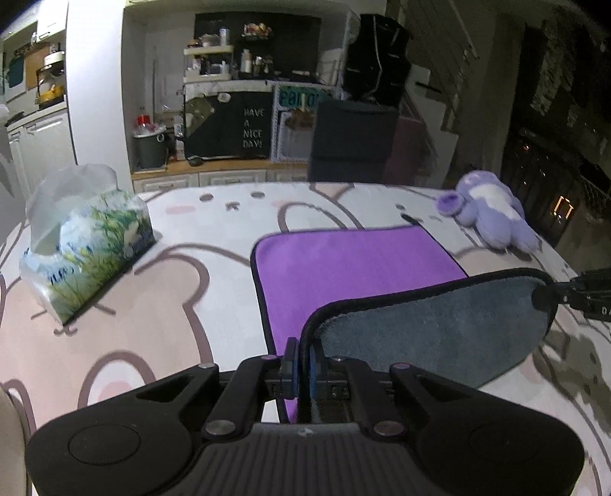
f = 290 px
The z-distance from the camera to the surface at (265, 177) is 1.97 meters.
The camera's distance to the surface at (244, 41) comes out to 1.39 meters.
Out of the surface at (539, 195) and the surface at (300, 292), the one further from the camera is the surface at (539, 195).
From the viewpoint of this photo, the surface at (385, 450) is 0.05 meters away.
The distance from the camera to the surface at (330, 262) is 0.35 meters.
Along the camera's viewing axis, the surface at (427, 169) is 2.22 meters out.
